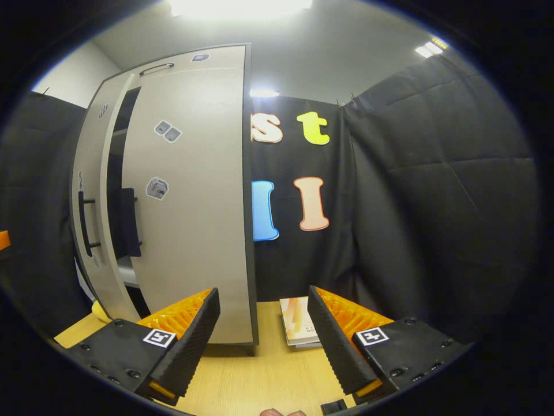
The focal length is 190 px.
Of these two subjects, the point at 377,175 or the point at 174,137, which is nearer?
the point at 174,137

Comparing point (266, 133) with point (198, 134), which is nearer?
point (198, 134)

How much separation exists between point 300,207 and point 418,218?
1.935 feet

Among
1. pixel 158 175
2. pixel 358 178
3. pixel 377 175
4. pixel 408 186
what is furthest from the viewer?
pixel 358 178

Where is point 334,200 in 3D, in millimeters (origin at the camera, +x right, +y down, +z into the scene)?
(340, -52, 1033)

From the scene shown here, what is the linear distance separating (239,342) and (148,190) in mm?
475

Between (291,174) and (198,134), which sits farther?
(291,174)

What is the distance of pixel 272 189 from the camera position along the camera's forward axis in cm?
89.3

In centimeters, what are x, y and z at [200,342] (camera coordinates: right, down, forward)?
(-4.6, 9.5, 7.7)

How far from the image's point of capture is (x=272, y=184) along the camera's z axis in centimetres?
88.0

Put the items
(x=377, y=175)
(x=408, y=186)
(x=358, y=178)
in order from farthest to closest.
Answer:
(x=358, y=178) > (x=377, y=175) > (x=408, y=186)

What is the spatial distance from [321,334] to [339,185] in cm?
103.5

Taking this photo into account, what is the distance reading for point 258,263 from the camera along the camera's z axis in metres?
0.855

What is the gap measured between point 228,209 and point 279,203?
0.590 metres

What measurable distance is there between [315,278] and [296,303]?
1.173ft

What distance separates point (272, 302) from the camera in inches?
31.41

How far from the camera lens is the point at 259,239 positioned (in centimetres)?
82.9

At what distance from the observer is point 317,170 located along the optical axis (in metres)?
1.002

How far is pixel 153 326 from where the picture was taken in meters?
0.067

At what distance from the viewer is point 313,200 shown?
97.0 cm

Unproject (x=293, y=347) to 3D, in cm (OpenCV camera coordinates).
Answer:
(7.2, 55.4, 46.6)

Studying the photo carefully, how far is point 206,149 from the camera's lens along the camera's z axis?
311 millimetres

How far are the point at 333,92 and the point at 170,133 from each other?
136.8 cm
